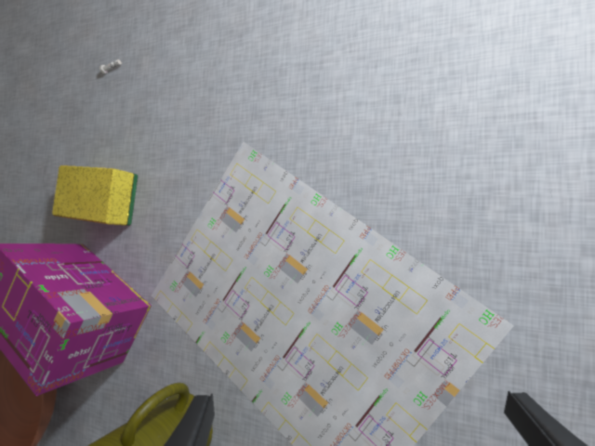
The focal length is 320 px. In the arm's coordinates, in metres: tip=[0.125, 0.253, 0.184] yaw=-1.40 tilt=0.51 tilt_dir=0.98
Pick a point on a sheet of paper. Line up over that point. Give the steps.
Sheet of paper: at (322, 313)
Going straight down, the gripper lands at: (400, 308)
Error right in the image ≈ -0.071 m
Error up in the image ≈ -0.009 m
Image right, in the arm's axes = (cos(yaw), sin(yaw)) = (cos(-1.40), sin(-1.40)) = (0.170, -0.985)
Image up, in the arm's axes = (-sin(yaw), cos(yaw)) = (0.985, 0.170)
Move = error right · image right + error up · image up = -0.071 · (0.170, -0.985) + (-0.009) · (0.985, 0.170) = (-0.021, 0.068) m
Goal = tip + move = (0.125, 0.253) + (-0.021, 0.068) = (0.104, 0.321) m
Distance to move = √((-0.021)² + 0.068²) = 0.071 m
Lined up before the move (within 0.02 m)? 0.071 ≥ 0.02, so no
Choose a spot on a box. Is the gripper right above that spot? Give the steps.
Box: at (64, 313)
Going straight down, the gripper lands at: (400, 308)
Error right in the image ≈ -0.291 m
Error up in the image ≈ -0.008 m
Image right, in the arm's axes = (cos(yaw), sin(yaw)) = (cos(-1.40), sin(-1.40)) = (0.170, -0.985)
Image up, in the arm's axes = (-sin(yaw), cos(yaw)) = (0.985, 0.170)
Move = error right · image right + error up · image up = -0.291 · (0.170, -0.985) + (-0.008) · (0.985, 0.170) = (-0.057, 0.285) m
Goal = tip + move = (0.125, 0.253) + (-0.057, 0.285) = (0.068, 0.538) m
Distance to move = √((-0.057)² + 0.285²) = 0.291 m
Lined up (within 0.02 m)? 0.291 ≥ 0.02, so no
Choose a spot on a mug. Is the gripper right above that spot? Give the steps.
Mug: at (154, 422)
Going straight down, the gripper lands at: (400, 308)
Error right in the image ≈ -0.214 m
Error up in the image ≈ -0.107 m
Image right, in the arm's axes = (cos(yaw), sin(yaw)) = (cos(-1.40), sin(-1.40)) = (0.170, -0.985)
Image up, in the arm's axes = (-sin(yaw), cos(yaw)) = (0.985, 0.170)
Move = error right · image right + error up · image up = -0.214 · (0.170, -0.985) + (-0.107) · (0.985, 0.170) = (-0.142, 0.193) m
Goal = tip + move = (0.125, 0.253) + (-0.142, 0.193) = (-0.017, 0.446) m
Distance to move = √((-0.142)² + 0.193²) = 0.240 m
Lined up (within 0.02 m)? 0.240 ≥ 0.02, so no
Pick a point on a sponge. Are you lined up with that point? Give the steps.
Sponge: at (95, 194)
Going straight down, the gripper lands at: (400, 308)
Error right in the image ≈ -0.335 m
Error up in the image ≈ 0.115 m
Image right, in the arm's axes = (cos(yaw), sin(yaw)) = (cos(-1.40), sin(-1.40)) = (0.170, -0.985)
Image up, in the arm's axes = (-sin(yaw), cos(yaw)) = (0.985, 0.170)
Move = error right · image right + error up · image up = -0.335 · (0.170, -0.985) + 0.115 · (0.985, 0.170) = (0.056, 0.350) m
Goal = tip + move = (0.125, 0.253) + (0.056, 0.350) = (0.181, 0.603) m
Distance to move = √(0.056² + 0.350²) = 0.354 m
Lined up (within 0.02 m)? 0.354 ≥ 0.02, so no
